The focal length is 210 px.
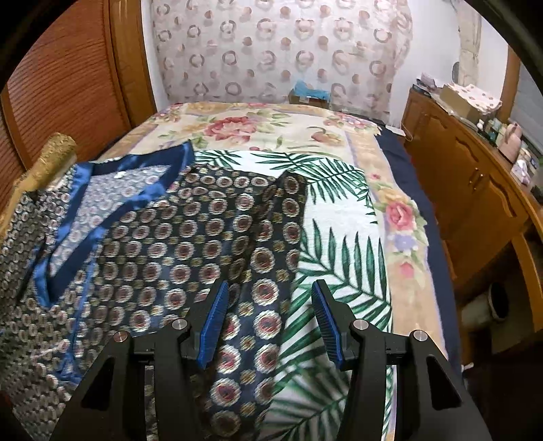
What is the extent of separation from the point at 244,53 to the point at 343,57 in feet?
2.575

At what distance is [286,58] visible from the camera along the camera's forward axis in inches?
49.04

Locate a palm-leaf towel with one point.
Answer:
[339, 244]

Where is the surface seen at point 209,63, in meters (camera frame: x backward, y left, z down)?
(-1.310, 0.526, -1.403)

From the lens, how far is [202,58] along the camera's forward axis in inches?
49.78

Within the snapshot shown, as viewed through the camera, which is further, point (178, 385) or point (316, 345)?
point (316, 345)

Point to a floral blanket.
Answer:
[271,129]

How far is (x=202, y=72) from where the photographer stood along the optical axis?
1.377m

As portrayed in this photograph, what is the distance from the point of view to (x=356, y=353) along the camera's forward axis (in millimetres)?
62

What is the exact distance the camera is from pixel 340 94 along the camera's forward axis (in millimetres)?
1425

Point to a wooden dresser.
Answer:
(475, 189)

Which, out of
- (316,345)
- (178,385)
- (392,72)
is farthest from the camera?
(392,72)

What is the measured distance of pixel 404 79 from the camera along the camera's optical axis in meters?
1.150

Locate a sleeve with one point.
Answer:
(261, 281)

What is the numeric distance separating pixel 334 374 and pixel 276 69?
6.057ft

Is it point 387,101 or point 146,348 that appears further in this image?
point 387,101

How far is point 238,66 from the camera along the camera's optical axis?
1327mm

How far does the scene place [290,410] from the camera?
9.2cm

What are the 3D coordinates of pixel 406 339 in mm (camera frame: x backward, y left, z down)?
(-64, -54, 44)

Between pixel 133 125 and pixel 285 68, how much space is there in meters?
1.212

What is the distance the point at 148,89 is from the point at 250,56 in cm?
88.9
